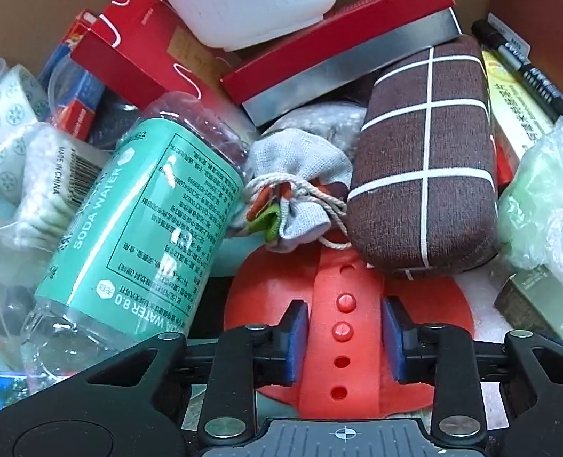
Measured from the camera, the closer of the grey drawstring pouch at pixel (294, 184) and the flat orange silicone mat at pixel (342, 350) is the flat orange silicone mat.
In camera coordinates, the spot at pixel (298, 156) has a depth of 17.7 cm.
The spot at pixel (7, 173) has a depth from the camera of 19.3 cm.
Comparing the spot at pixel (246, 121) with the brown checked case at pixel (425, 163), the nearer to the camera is the brown checked case at pixel (425, 163).
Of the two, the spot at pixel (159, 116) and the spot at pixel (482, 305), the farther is the spot at pixel (482, 305).
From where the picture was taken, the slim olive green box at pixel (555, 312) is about 14.0 cm away.
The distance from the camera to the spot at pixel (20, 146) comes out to 19.2 cm.
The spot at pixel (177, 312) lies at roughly 12.9 cm from the camera.
